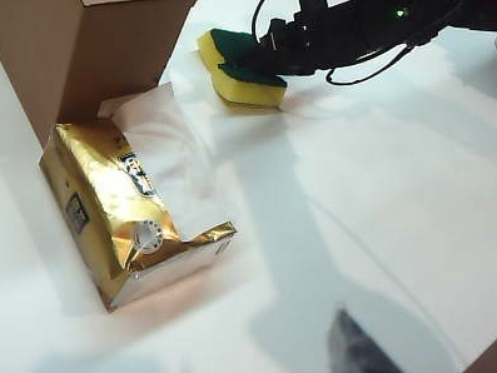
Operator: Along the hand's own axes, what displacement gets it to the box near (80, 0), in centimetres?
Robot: left by 6.1, down by 4.1, forward by 28.9
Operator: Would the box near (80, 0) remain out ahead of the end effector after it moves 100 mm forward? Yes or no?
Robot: Yes.
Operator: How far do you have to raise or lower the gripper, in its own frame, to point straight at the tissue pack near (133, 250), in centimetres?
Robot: down by 20.1
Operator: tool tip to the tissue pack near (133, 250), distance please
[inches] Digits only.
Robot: 12.1
